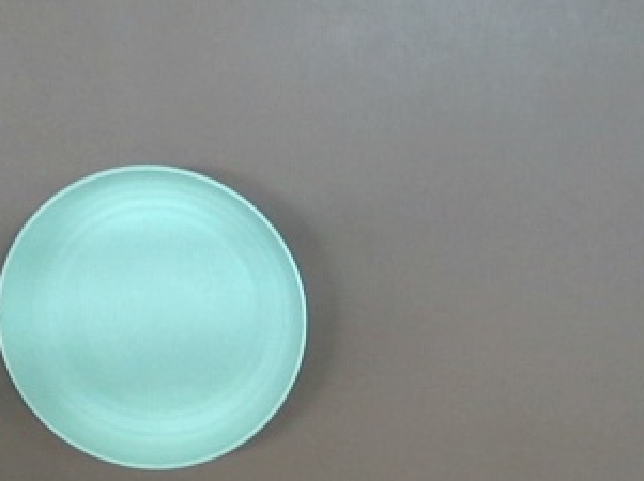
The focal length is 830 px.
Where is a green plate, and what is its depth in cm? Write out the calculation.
Location: (148, 304)
Edge pixels: (150, 167), (150, 467)
Apparent size = 467 - 167 = 300 px
Actual size: about 22.2 cm
Depth = focal length * actual size / apparent size = 830 * 22.2 / 300 = 61.4 cm
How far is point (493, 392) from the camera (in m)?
0.624
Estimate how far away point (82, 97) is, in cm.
59.8
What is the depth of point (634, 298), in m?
0.609
